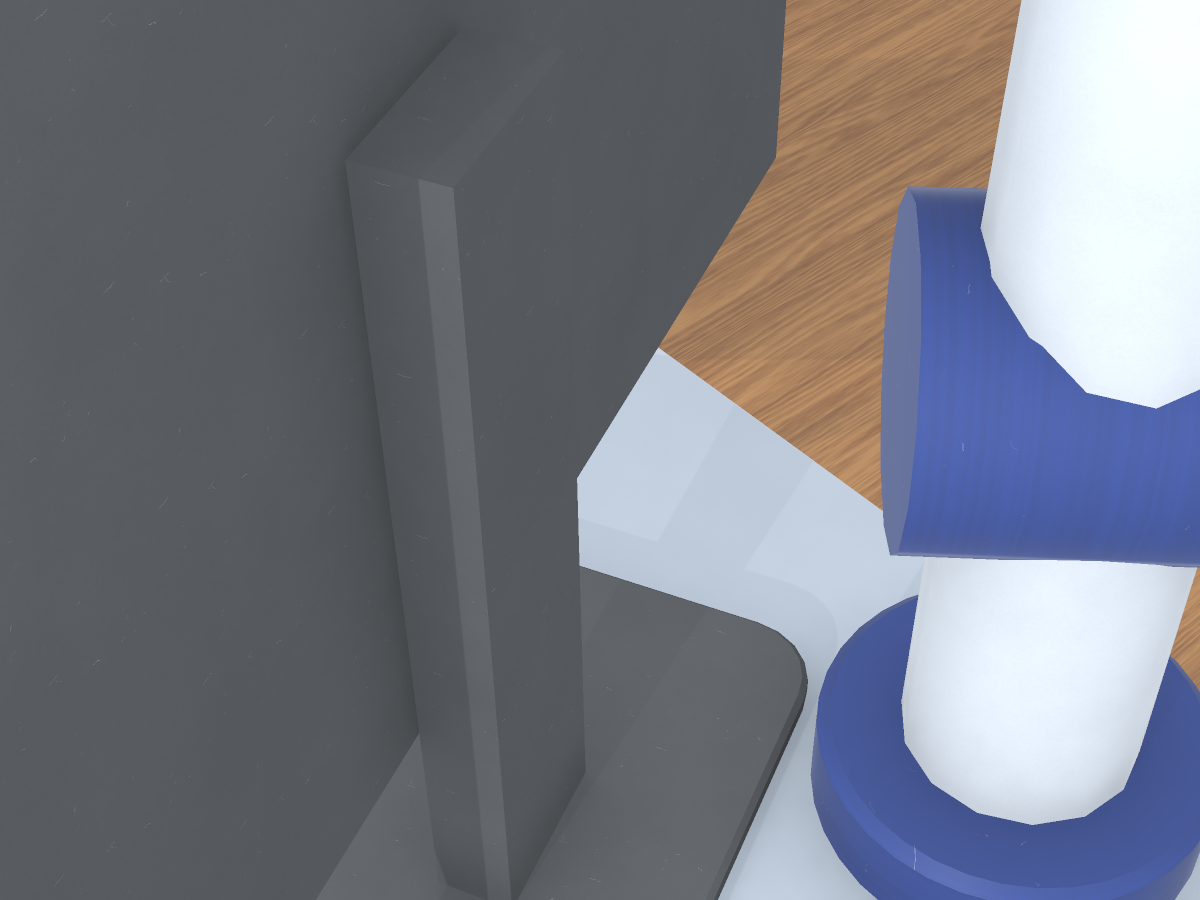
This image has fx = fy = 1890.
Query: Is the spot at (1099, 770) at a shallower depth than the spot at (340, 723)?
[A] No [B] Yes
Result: [A] No
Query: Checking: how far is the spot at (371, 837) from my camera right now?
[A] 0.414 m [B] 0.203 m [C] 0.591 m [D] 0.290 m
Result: [C] 0.591 m
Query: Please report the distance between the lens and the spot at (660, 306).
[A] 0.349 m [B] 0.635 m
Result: [B] 0.635 m
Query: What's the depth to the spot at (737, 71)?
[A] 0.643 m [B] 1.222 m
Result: [A] 0.643 m
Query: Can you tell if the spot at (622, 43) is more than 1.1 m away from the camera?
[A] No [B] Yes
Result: [A] No
